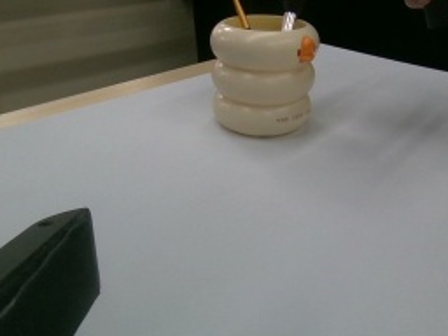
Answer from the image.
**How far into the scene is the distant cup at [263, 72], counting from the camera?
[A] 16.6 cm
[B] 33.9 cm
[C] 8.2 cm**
B

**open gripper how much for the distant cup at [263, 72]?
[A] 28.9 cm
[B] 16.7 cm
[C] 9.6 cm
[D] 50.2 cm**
C

